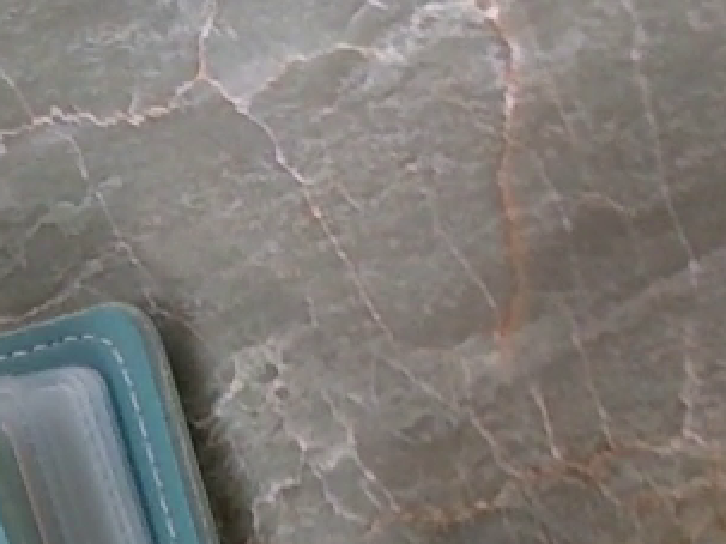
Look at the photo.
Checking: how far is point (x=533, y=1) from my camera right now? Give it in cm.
roughly 9.2 cm
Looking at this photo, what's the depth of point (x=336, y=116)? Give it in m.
roughly 0.101 m
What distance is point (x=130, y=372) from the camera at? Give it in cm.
roughly 10.2 cm
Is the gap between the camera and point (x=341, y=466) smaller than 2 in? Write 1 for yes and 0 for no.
0
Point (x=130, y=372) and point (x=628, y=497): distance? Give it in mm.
roughly 54 mm
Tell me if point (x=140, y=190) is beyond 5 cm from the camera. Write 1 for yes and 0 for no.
1
